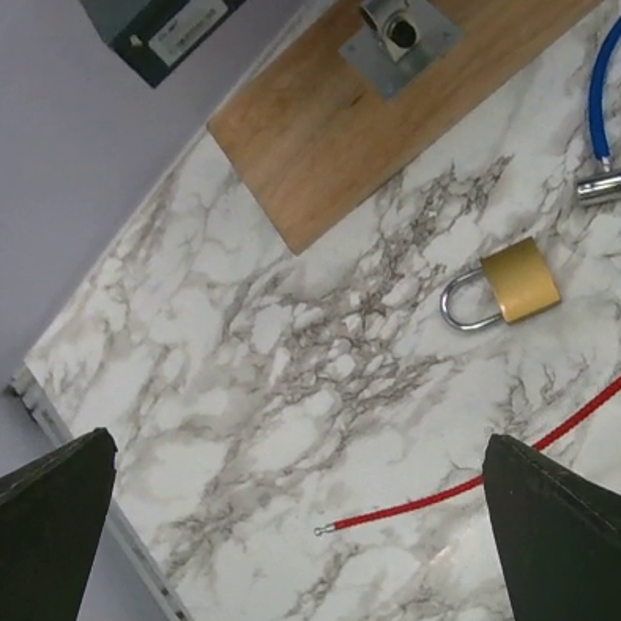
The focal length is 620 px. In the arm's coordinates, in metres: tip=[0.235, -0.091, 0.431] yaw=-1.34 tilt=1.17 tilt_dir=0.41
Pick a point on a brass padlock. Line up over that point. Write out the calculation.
Brass padlock: pixel (517, 276)
Spot straight below the gripper: (507, 508)
Error right in the image ≈ 0.027 m
Error up in the image ≈ 0.200 m
Image right, in the arm's axes = (cos(yaw), sin(yaw)) = (cos(-1.34), sin(-1.34)) = (0.229, -0.973)
Image up, in the arm's axes = (-sin(yaw), cos(yaw)) = (0.973, 0.229)
Move = error right × image right + error up × image up = 0.027 × (0.229, -0.973) + 0.200 × (0.973, 0.229) = (0.201, 0.020) m
Target = tip + move = (0.235, -0.091) + (0.201, 0.020) = (0.436, -0.071) m
Length of the move = √(0.201² + 0.020²) = 0.202 m
Lined up before moving (within 0.02 m)? 0.202 ≥ 0.02, so no
